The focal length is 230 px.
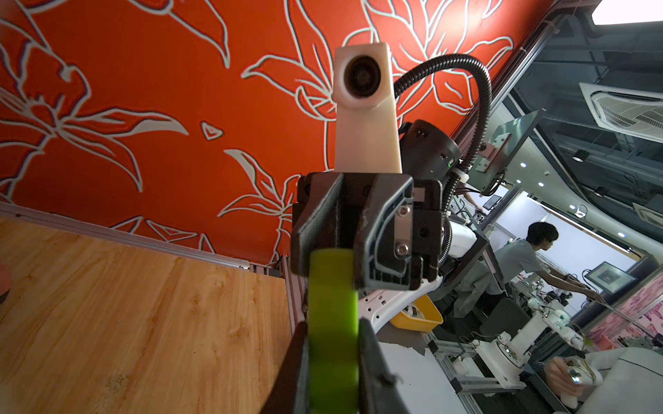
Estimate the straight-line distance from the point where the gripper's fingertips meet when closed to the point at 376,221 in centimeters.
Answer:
4.8

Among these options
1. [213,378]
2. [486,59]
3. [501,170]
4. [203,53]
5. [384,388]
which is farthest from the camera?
[486,59]

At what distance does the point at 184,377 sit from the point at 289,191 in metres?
0.39

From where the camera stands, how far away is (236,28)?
42.3 cm

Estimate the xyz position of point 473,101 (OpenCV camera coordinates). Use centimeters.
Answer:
(38.2, -25.6, 64.3)

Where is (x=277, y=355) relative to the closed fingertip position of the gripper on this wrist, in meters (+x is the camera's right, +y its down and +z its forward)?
(-0.115, 0.238, 0.364)

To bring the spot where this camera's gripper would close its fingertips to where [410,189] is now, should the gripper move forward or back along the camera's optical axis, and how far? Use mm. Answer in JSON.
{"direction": "forward", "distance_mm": 59}

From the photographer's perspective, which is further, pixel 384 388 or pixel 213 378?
pixel 213 378

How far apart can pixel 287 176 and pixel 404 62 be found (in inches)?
14.78

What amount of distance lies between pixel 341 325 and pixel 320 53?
515 mm

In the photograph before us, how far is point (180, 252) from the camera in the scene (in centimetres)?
54.3

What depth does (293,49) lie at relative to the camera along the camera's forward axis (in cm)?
46.4

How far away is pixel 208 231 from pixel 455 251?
1.865ft

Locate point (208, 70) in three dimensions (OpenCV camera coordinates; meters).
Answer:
(-0.242, -0.232, 0.441)

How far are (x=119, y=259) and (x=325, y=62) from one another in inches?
21.31

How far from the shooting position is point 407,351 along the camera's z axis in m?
0.68

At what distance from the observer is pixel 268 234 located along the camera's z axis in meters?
0.66

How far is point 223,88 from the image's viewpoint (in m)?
0.46

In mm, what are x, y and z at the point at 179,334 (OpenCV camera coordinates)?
(-264, 214, 393)

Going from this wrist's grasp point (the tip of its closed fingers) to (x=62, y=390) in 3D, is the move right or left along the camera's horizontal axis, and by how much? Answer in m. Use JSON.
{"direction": "left", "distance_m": 0.328}

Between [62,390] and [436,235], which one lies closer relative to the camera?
[436,235]

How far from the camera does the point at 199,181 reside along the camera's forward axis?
1.754 feet

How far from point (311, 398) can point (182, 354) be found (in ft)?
1.38

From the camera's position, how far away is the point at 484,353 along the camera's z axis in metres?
0.85

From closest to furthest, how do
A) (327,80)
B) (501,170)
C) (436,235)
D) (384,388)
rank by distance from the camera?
(384,388)
(436,235)
(327,80)
(501,170)

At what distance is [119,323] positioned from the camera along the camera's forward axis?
0.36 metres
